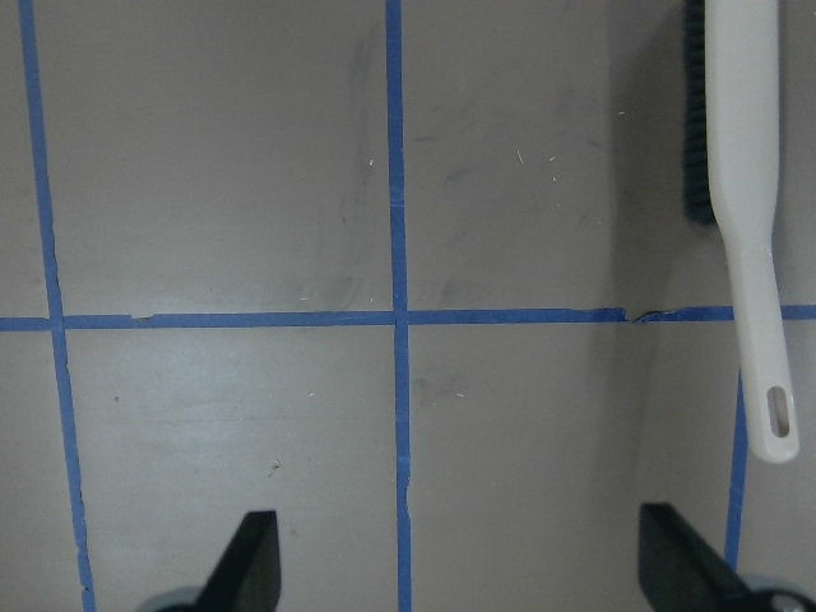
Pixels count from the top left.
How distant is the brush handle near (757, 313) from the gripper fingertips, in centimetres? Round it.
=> about 26cm
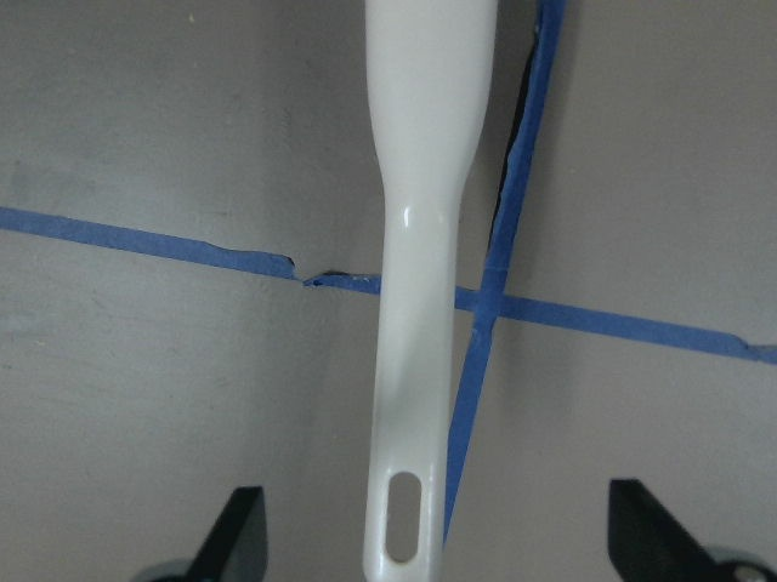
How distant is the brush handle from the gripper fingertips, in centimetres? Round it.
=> about 13cm
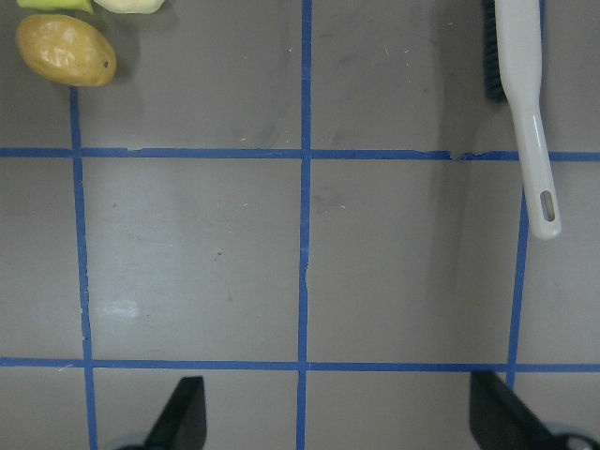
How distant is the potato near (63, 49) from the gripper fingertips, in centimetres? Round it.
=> about 39cm
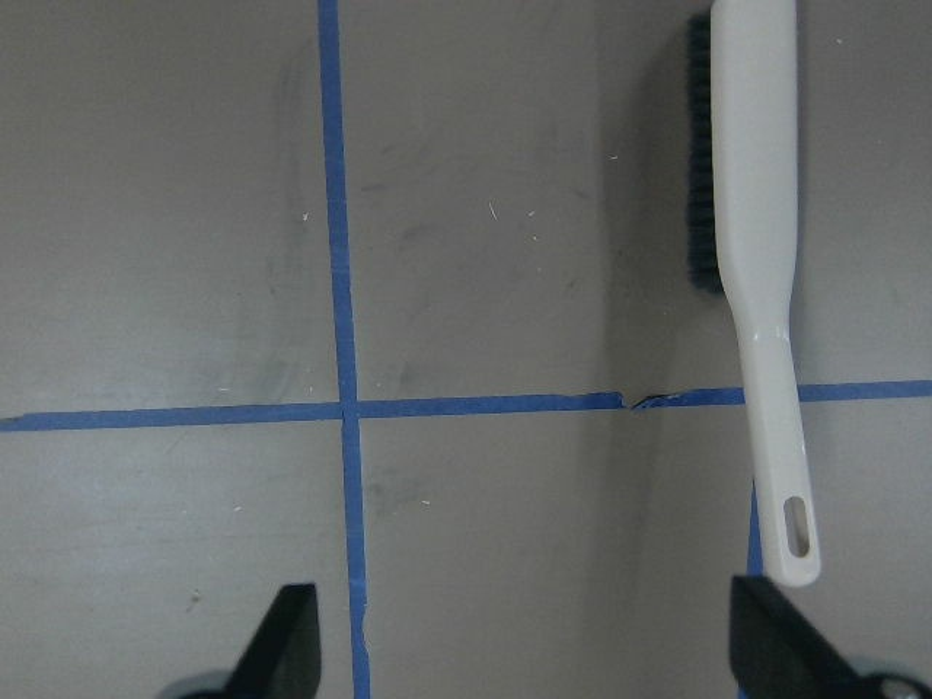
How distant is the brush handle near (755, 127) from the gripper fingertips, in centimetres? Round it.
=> about 25cm
